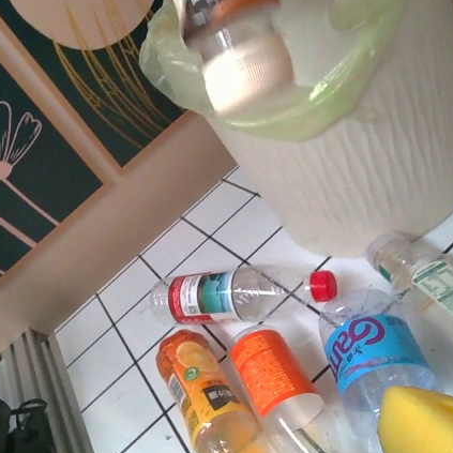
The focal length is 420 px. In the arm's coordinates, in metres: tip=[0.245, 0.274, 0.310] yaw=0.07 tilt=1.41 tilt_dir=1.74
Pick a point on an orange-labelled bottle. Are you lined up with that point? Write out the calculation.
Orange-labelled bottle: pixel (278, 386)
Where the gripper would land if lowered vertically: below the image
Error right in the image ≈ -0.042 m
Error up in the image ≈ 0.164 m
Image right, in the arm's axes = (cos(yaw), sin(yaw)) = (cos(0.07), sin(0.07)) = (0.998, 0.070)
Image up, in the arm's axes = (-sin(yaw), cos(yaw)) = (-0.070, 0.998)
Move = error right × image right + error up × image up = -0.042 × (0.998, 0.070) + 0.164 × (-0.070, 0.998) = (-0.053, 0.161) m
Goal = tip + move = (0.245, 0.274) + (-0.053, 0.161) = (0.192, 0.435) m
Length of the move = √((-0.053)² + 0.161²) = 0.169 m
Lined up (within 0.02 m)? 0.169 ≥ 0.02, so no
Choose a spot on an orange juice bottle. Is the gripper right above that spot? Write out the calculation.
Orange juice bottle: pixel (209, 406)
Where the gripper would land if lowered vertically: below the image
Error right in the image ≈ -0.108 m
Error up in the image ≈ 0.168 m
Image right, in the arm's axes = (cos(yaw), sin(yaw)) = (cos(0.07), sin(0.07)) = (0.998, 0.070)
Image up, in the arm's axes = (-sin(yaw), cos(yaw)) = (-0.070, 0.998)
Move = error right × image right + error up × image up = -0.108 × (0.998, 0.070) + 0.168 × (-0.070, 0.998) = (-0.120, 0.160) m
Goal = tip + move = (0.245, 0.274) + (-0.120, 0.160) = (0.125, 0.434) m
Length of the move = √((-0.120)² + 0.160²) = 0.200 m
Lined up (within 0.02 m)? 0.200 ≥ 0.02, so no
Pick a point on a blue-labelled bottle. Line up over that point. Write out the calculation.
Blue-labelled bottle: pixel (375, 349)
Where the gripper would land if lowered vertically: below the image
Error right in the image ≈ 0.041 m
Error up in the image ≈ 0.158 m
Image right, in the arm's axes = (cos(yaw), sin(yaw)) = (cos(0.07), sin(0.07)) = (0.998, 0.070)
Image up, in the arm's axes = (-sin(yaw), cos(yaw)) = (-0.070, 0.998)
Move = error right × image right + error up × image up = 0.041 × (0.998, 0.070) + 0.158 × (-0.070, 0.998) = (0.030, 0.161) m
Goal = tip + move = (0.245, 0.274) + (0.030, 0.161) = (0.275, 0.435) m
Length of the move = √(0.030² + 0.161²) = 0.164 m
Lined up already (within 0.02 m)? 0.164 ≥ 0.02, so no
